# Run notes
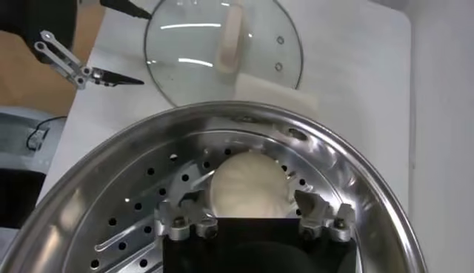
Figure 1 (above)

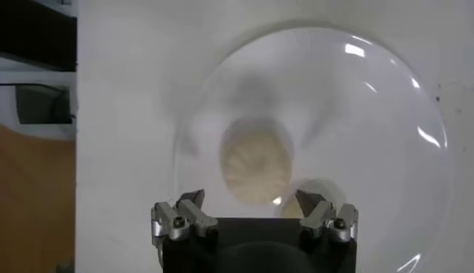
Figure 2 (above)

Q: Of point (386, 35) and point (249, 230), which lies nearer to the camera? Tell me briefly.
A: It looks like point (249, 230) is nearer.
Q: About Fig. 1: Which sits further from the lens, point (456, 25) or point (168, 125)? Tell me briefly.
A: Point (456, 25), I'd say.
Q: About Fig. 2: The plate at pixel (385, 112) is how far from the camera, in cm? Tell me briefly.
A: It's roughly 28.1 cm from the lens.
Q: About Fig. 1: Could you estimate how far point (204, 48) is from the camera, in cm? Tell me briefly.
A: Maybe 42.0 cm.
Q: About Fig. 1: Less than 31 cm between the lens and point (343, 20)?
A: no
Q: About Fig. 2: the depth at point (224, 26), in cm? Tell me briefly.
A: Depth: 28.5 cm.
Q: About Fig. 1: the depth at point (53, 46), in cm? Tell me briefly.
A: Close to 25.5 cm.
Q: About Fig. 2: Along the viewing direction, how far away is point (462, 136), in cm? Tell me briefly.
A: 29.5 cm from the camera.
